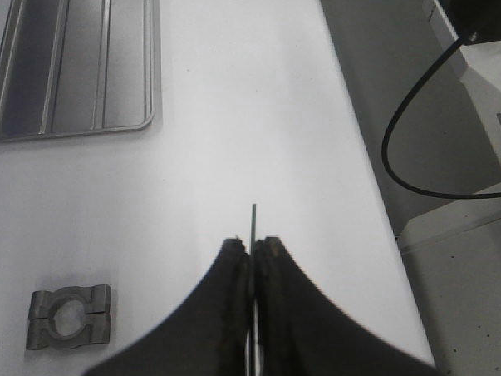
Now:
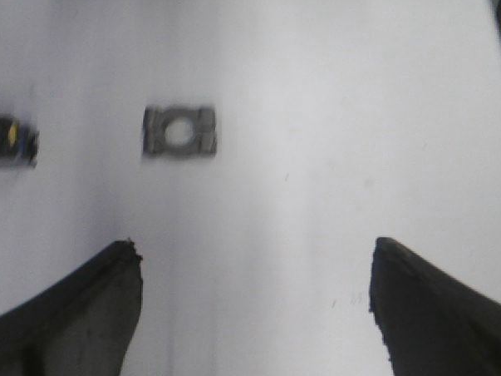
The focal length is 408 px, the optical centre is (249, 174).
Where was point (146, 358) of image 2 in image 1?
out of view
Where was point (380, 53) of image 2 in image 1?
[273, 213]
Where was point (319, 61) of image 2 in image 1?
[217, 225]
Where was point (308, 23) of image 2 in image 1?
[205, 187]
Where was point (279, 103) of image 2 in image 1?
[178, 272]
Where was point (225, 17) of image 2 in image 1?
[123, 186]
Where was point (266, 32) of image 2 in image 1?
[164, 197]
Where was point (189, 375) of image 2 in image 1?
out of view
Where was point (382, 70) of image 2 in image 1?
[277, 230]
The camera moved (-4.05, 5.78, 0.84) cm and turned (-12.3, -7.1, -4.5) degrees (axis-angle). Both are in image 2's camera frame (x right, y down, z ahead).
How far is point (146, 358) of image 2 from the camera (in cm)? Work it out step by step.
Match in image 1: out of view, so can't triangulate
Depth: about 26.9 cm
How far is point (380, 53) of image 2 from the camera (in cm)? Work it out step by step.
Match in image 1: (273, 213)
Lens distortion: small
Without the rotation = (273, 213) rotated by (12.3, 7.1, 4.5) degrees = (325, 129)
Shift in y = 129 - 53 = 76 px
Pixels from centre = 129 - 174 = -45 px
Depth = (focal length * move down - pixels from centre * move ahead) / shift = (408 * 5.78 - (-45) * 0.84) / 76 = (2358.24 - (-37.8)) / 76 = 2396.04 / 76 = 31.5 cm
